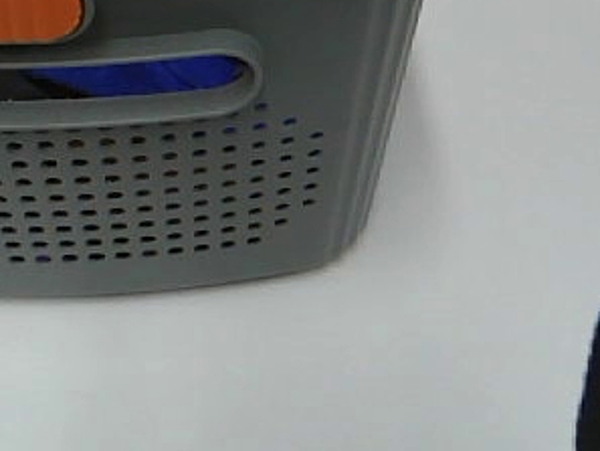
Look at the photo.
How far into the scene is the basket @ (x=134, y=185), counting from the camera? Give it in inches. 13.7 in
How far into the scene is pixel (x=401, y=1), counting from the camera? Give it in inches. 11.9 in
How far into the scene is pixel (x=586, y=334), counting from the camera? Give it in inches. 16.7 in
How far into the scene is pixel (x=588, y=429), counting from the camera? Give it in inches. 5.1 in
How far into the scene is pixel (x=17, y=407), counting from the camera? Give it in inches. 15.3 in
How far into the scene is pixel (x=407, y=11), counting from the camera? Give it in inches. 12.2 in
